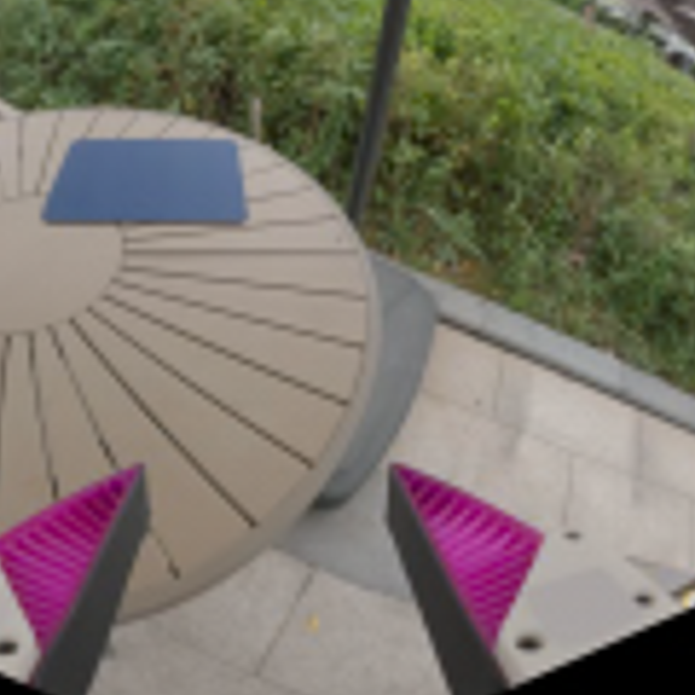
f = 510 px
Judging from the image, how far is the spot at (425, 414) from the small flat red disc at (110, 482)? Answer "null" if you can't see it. null
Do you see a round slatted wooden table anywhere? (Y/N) Y.
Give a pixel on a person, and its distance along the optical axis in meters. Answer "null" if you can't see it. null
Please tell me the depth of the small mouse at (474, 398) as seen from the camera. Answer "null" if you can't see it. null
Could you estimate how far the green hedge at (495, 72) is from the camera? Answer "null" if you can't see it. ~1.42 metres.
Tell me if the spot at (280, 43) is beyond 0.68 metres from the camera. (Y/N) Y.
